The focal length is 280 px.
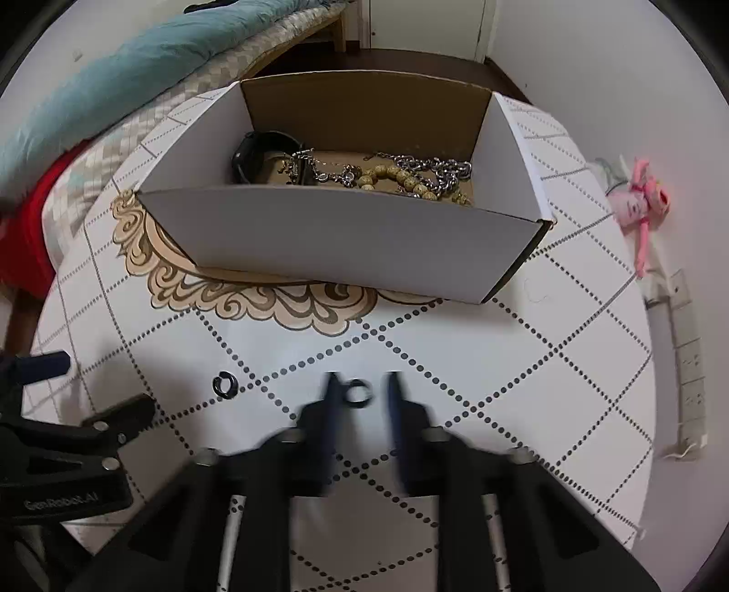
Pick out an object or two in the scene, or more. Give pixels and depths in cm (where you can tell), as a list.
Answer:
- small black ring (225, 385)
- patterned round table (523, 364): 13.0 cm
- silver chain (428, 168)
- black bracelet (255, 154)
- beaded bracelet (401, 180)
- pink toy (643, 200)

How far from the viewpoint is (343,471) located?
0.372ft

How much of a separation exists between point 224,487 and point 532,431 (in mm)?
140

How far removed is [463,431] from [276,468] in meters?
0.091

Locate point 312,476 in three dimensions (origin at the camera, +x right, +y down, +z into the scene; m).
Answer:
(-0.014, 0.046, 0.068)

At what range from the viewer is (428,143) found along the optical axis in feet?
0.559

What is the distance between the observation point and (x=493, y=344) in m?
0.135

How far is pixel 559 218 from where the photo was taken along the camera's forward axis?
6.67 inches

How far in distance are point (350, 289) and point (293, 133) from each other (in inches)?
5.18

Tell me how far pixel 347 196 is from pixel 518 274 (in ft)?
0.389

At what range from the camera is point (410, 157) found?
0.182 metres

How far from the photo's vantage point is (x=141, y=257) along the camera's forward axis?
6.37 inches

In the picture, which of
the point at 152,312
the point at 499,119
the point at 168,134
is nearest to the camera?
the point at 499,119

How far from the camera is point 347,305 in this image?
0.144m

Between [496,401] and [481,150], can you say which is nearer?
[496,401]

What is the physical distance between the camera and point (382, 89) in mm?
138

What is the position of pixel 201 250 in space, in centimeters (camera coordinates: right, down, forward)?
(-8.8, -3.3, 13.4)

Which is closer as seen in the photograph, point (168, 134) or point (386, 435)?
point (386, 435)
